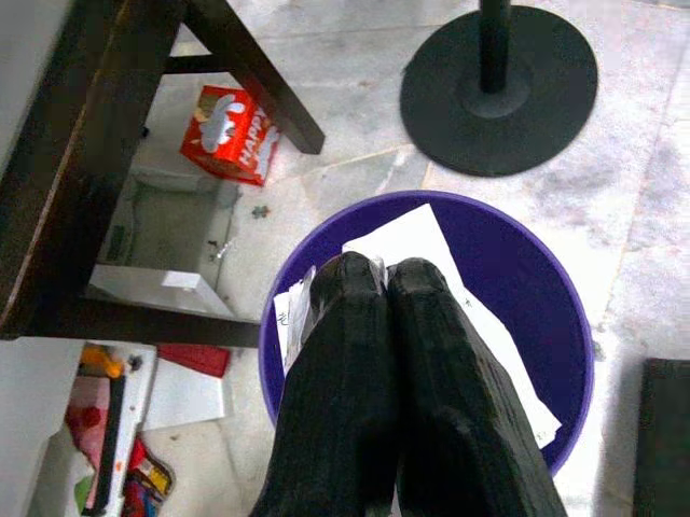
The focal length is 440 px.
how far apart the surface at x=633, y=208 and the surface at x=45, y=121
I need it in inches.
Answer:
26.8 inches
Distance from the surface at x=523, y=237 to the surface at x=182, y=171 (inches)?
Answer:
26.2 inches
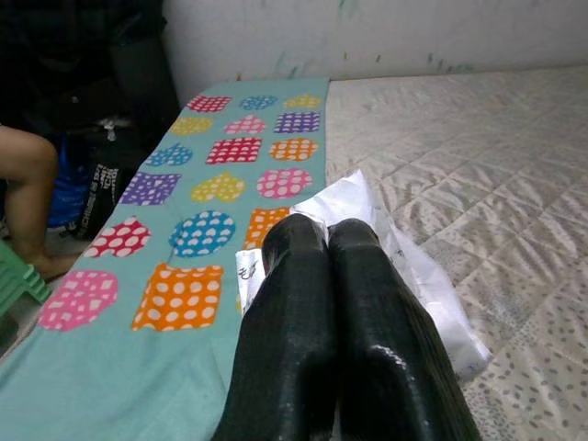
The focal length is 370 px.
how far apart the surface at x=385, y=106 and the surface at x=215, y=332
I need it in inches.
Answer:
34.8 inches
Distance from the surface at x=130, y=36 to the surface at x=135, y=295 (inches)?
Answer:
31.3 inches
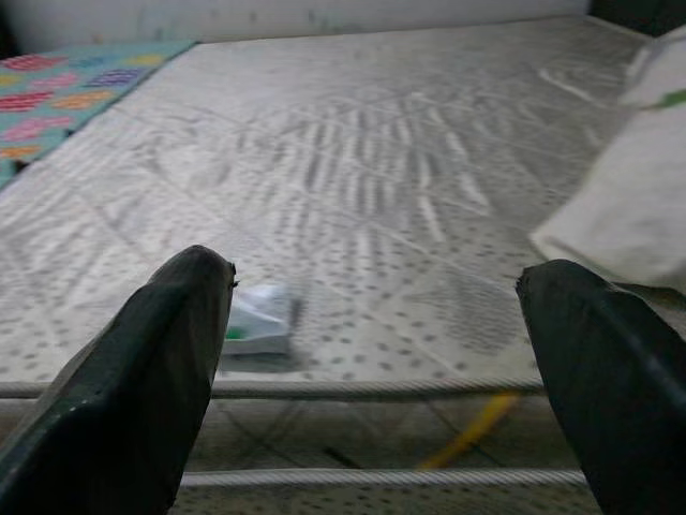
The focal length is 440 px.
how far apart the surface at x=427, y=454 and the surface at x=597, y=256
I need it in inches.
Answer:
8.3 inches
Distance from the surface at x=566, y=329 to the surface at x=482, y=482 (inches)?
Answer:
11.2 inches
